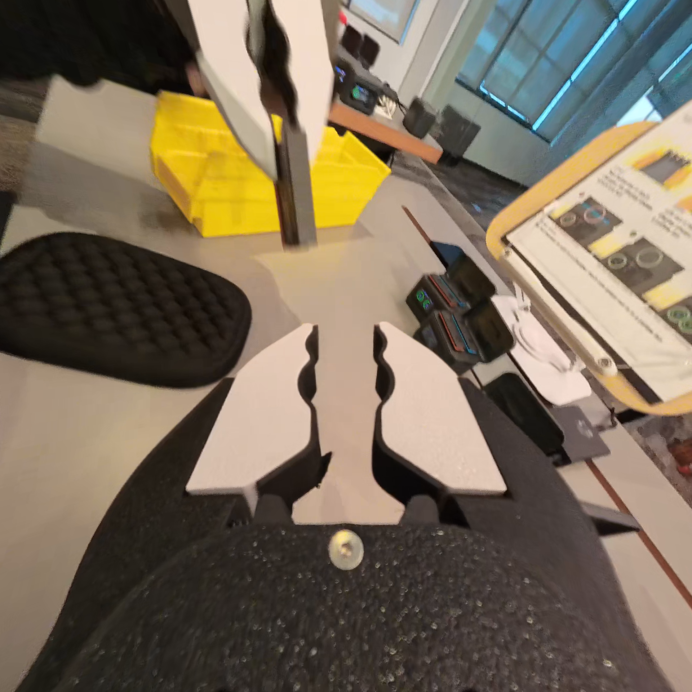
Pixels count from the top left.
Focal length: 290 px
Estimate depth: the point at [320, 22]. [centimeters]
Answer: From the viewpoint of this photo, the point at [320, 22] is 14.9 centimeters away.
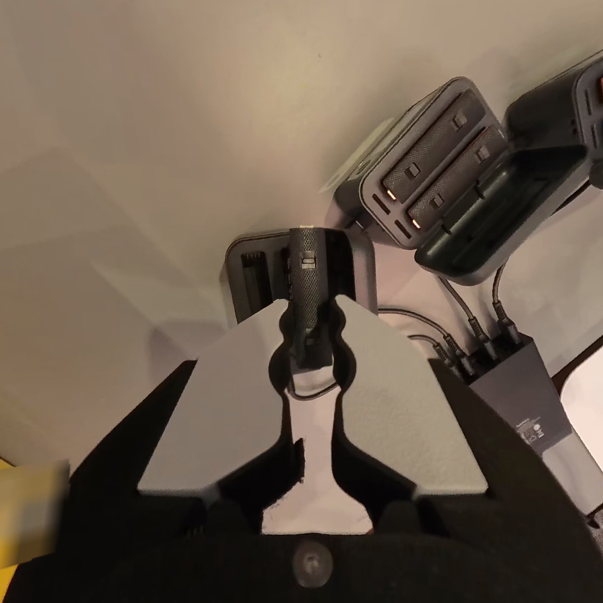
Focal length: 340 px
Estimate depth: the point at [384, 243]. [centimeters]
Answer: From the viewpoint of this photo, the point at [384, 243] is 20.6 centimeters away.
